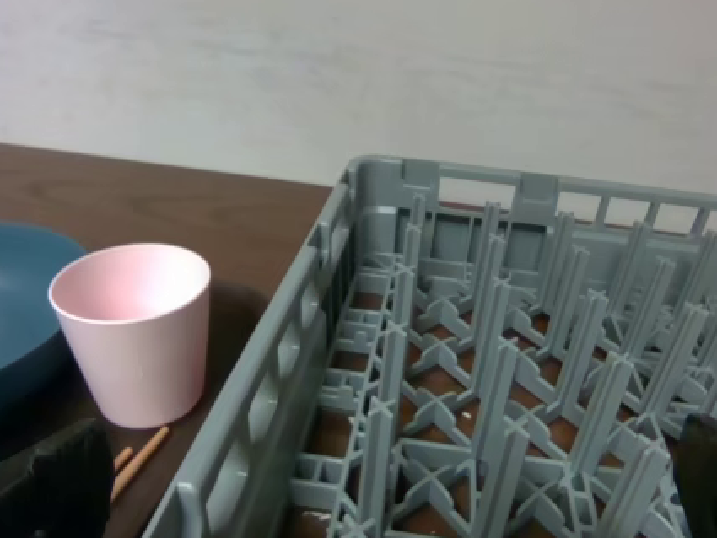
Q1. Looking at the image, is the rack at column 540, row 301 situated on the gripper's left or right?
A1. right

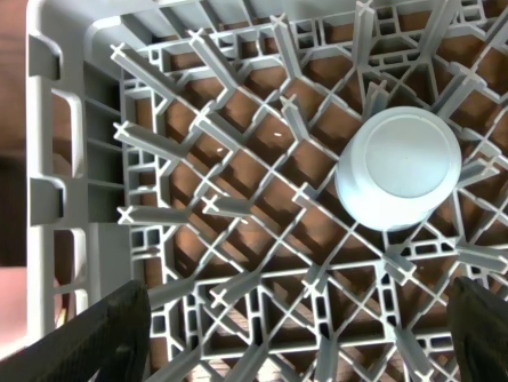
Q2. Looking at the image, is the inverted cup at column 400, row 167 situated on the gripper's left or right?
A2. right

